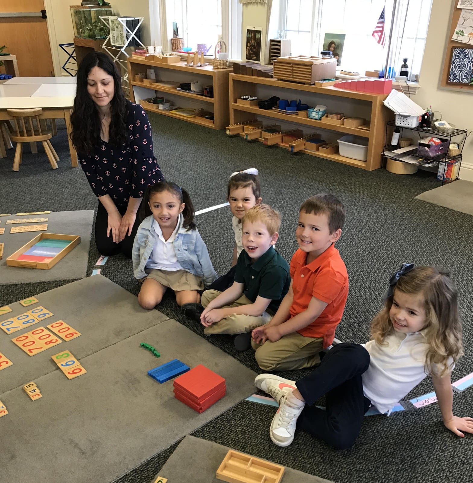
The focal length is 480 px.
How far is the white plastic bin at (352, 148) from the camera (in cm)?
409.8
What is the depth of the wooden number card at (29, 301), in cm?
219.5
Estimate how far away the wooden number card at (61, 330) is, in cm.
199.1
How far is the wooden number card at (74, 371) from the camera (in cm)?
174.7
